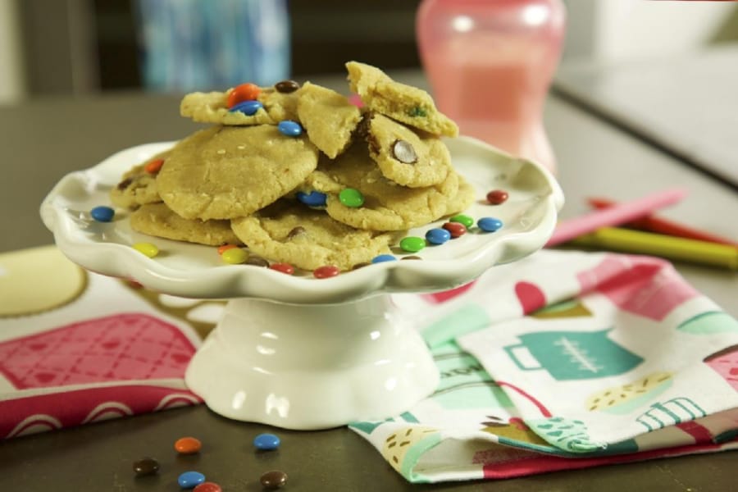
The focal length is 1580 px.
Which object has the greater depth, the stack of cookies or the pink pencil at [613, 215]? the pink pencil
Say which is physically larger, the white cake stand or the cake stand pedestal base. the white cake stand
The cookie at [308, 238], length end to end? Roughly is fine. 81 millimeters
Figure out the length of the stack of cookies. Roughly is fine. 177 millimeters
